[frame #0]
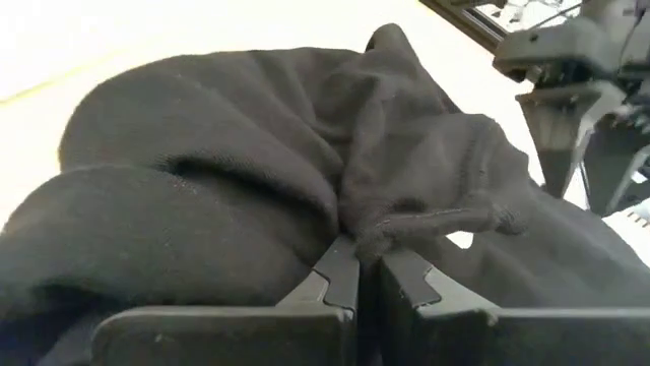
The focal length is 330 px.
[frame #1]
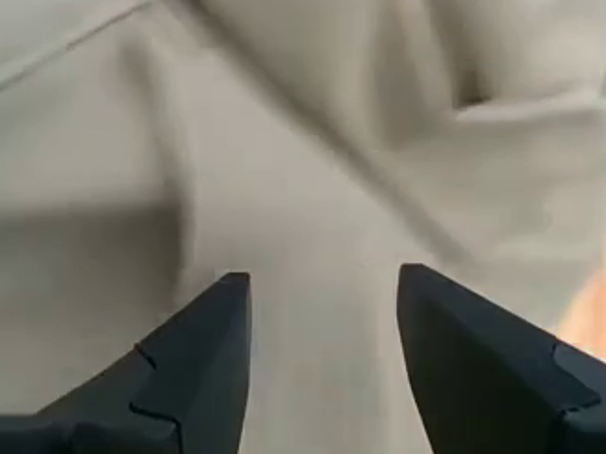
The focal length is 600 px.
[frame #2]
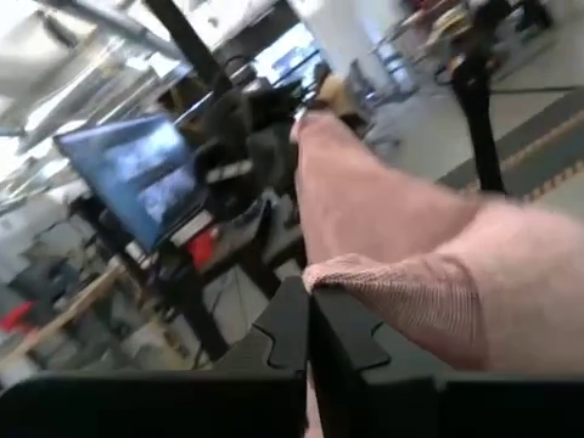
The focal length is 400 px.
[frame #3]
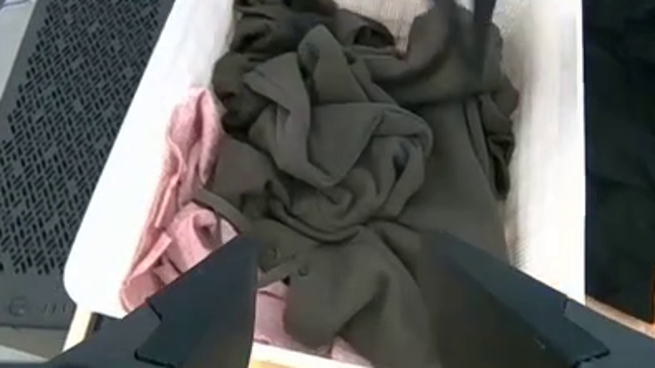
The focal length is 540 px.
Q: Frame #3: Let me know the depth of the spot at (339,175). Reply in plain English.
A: I'd say 16.1 inches.
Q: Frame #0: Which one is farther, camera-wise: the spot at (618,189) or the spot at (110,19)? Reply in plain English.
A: I'd go with the spot at (618,189).
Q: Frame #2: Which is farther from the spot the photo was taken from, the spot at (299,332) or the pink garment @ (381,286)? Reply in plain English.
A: The farther one is the pink garment @ (381,286).
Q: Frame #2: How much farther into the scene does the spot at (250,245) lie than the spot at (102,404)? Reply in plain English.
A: Approximately 44.6 inches.
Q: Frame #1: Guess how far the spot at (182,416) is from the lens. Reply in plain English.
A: 2.5 inches.
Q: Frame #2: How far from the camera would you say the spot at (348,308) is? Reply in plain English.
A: Its depth is about 3.2 inches.
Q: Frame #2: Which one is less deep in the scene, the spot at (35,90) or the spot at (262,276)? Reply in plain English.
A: The spot at (262,276) is nearer the lens.
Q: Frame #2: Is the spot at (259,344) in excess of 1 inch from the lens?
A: yep
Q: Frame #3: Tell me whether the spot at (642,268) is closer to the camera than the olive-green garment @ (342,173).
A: nope
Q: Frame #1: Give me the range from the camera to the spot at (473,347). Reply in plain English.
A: The spot at (473,347) sits about 3.1 inches away.
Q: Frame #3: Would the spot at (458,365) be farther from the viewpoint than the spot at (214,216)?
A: nope
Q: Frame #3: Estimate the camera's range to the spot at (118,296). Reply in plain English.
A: Roughly 14.2 inches from the viewpoint.
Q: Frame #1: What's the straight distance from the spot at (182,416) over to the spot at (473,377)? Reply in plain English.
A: Just about 1.5 inches.
